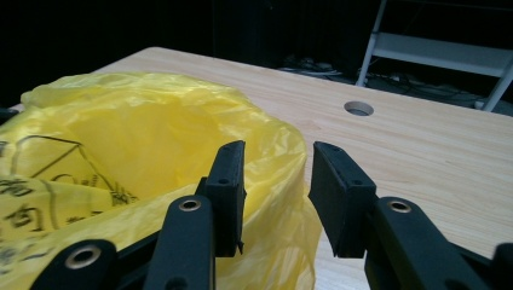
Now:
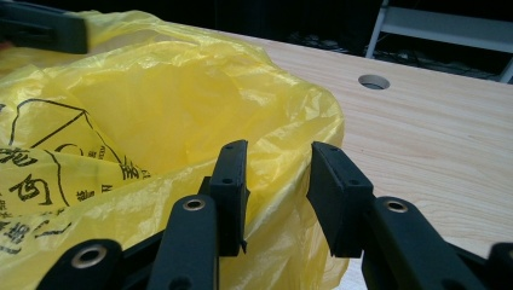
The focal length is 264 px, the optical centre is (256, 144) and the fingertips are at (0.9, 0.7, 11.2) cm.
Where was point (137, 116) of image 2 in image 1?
[128, 147]
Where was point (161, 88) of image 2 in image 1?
[151, 122]
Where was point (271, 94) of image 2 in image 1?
[247, 130]
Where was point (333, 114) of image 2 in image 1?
[299, 151]
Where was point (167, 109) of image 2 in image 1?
[156, 140]
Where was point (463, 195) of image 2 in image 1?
[439, 219]
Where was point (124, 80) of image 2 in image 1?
[115, 116]
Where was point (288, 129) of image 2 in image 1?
[259, 164]
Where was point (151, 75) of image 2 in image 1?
[139, 111]
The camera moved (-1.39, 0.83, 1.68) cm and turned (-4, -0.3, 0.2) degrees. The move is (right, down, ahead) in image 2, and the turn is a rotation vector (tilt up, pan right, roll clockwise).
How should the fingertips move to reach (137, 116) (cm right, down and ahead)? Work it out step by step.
Match in image 1: (128, 147)
Lens distortion: small
Corrected for the turn = (128, 147) rotated by (4, 0.3, -0.2) degrees = (129, 129)
Parallax in y = 129 - 116 = 13 px
Pixels from centre = 129 - 144 = -15 px
Depth = (focal length * move down - pixels from centre * move ahead) / parallax = (264 * 0.83 - (-15) * 1.68) / 13 = (219.12 - (-25.2)) / 13 = 244.32 / 13 = 18.8 cm
Right of the camera = (x - centre x) * depth / focal length = (137 - 256) * 18.8 / 264 = -8.5 cm
Down from the camera = (y - centre y) * depth / focal length = (116 - 144) * 18.8 / 264 = -2.0 cm
From the fingertips = (right, down, depth) - fingertips = (-8.5, -2.0, 18.8) - (0.9, 0.7, 11.2) = (-9.4, -2.7, 7.6) cm
If I closed now, would that point be between the fingertips? no
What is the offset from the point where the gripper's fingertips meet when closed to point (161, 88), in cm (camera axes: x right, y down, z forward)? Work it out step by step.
Match in image 1: (151, 122)
Lens distortion: small
Corrected for the turn = (151, 122) rotated by (4, 0.3, -0.2) degrees = (152, 104)
Parallax in y = 104 - 88 = 16 px
Pixels from centre = 104 - 144 = -40 px
Depth = (focal length * move down - pixels from centre * move ahead) / parallax = (264 * 0.83 - (-40) * 1.68) / 16 = (219.12 - (-67.2)) / 16 = 286.32 / 16 = 17.9 cm
Right of the camera = (x - centre x) * depth / focal length = (161 - 256) * 17.9 / 264 = -6.4 cm
Down from the camera = (y - centre y) * depth / focal length = (88 - 144) * 17.9 / 264 = -3.8 cm
From the fingertips = (right, down, depth) - fingertips = (-6.4, -3.8, 17.9) - (0.9, 0.7, 11.2) = (-7.3, -4.5, 6.7) cm
If I closed now, would that point be between the fingertips? no
